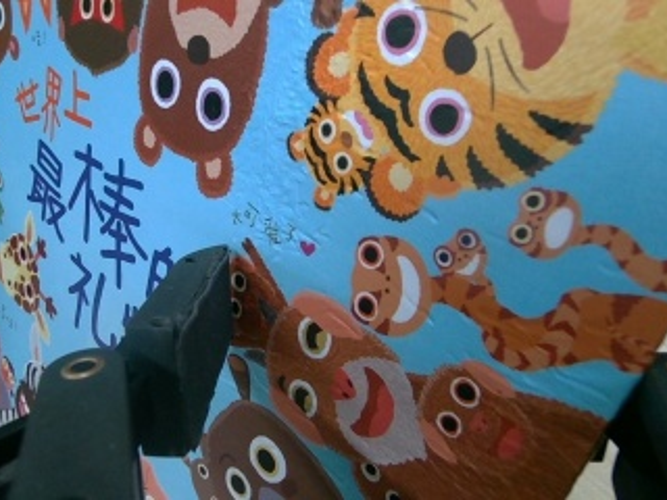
Which one is more in the foreground, pixel (476, 238) or pixel (238, 198)?
Answer:
pixel (476, 238)
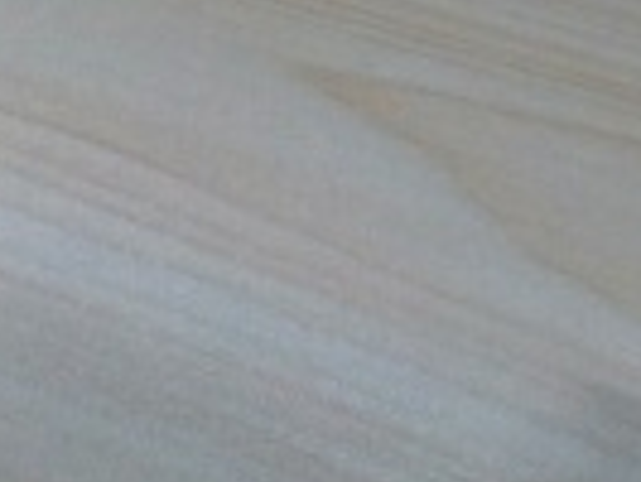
Which one is more in the foreground, pixel (547, 416) or pixel (359, 60)?
Answer:
pixel (547, 416)
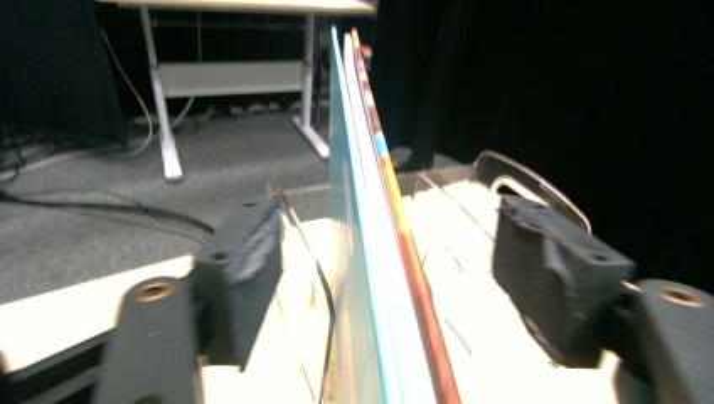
Which one is more in the foreground, pixel (655, 175) or pixel (519, 132)?
Answer:
pixel (655, 175)
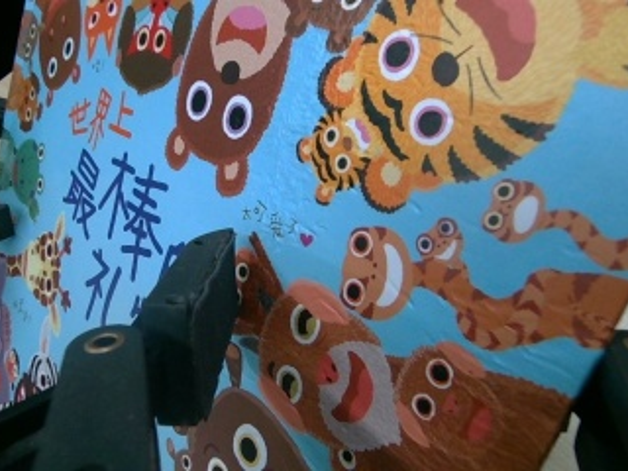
Which one is more in the foreground, pixel (548, 124) or pixel (126, 89)?
Answer:
pixel (548, 124)
